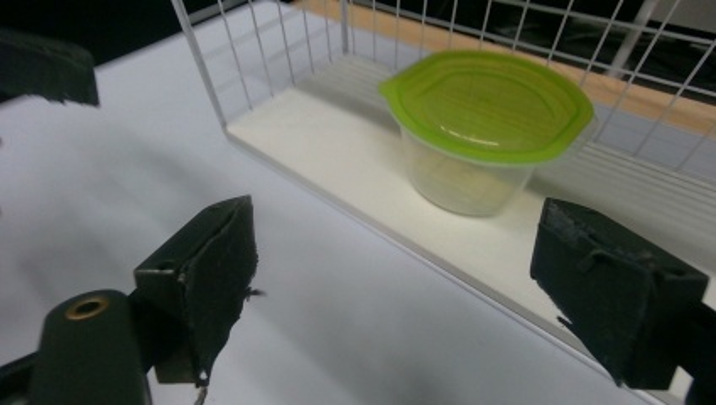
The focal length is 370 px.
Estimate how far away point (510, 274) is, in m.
0.199
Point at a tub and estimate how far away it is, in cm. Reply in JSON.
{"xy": [485, 127], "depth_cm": 19.4}
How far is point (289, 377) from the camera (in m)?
0.180
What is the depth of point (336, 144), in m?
0.275
